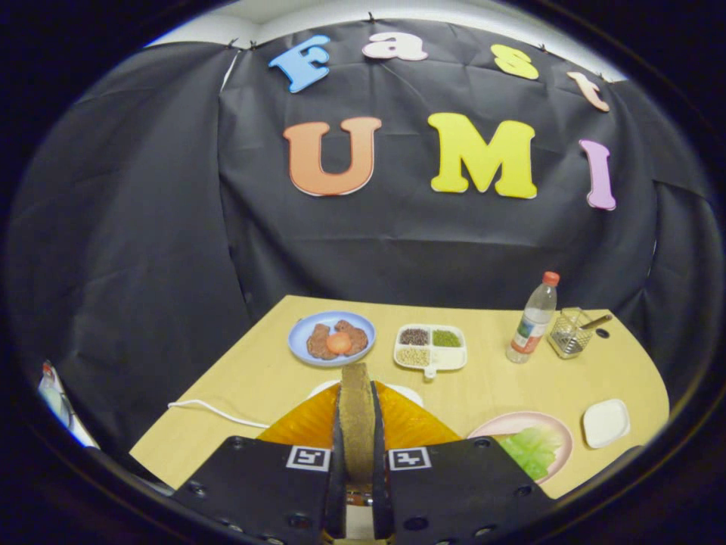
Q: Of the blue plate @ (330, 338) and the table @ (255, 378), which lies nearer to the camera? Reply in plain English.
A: The table is closer to the camera.
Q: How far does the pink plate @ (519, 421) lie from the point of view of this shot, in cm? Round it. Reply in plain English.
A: 26 centimeters.
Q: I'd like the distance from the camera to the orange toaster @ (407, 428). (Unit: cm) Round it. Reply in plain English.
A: 8 centimeters, roughly.
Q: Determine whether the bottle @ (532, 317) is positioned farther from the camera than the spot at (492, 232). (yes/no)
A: No.
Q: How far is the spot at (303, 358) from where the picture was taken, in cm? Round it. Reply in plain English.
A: 47 centimeters, roughly.
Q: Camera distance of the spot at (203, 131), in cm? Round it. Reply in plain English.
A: Roughly 55 centimeters from the viewpoint.
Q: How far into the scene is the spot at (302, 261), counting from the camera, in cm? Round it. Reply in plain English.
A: I'd estimate 83 centimeters.
